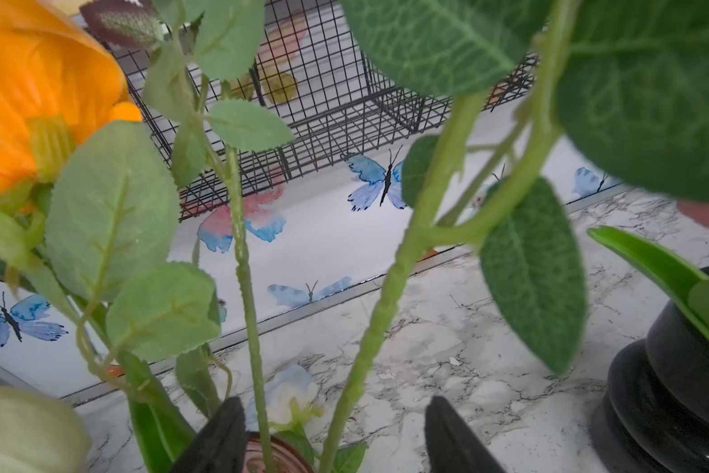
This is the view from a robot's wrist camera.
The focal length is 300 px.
To bring the tool in line with the black vase, nudge it right.
The forward distance from the fingertips along the approach axis to the black vase is 68 mm.
To point right at the black vase, the image-frame shift for the gripper is down.
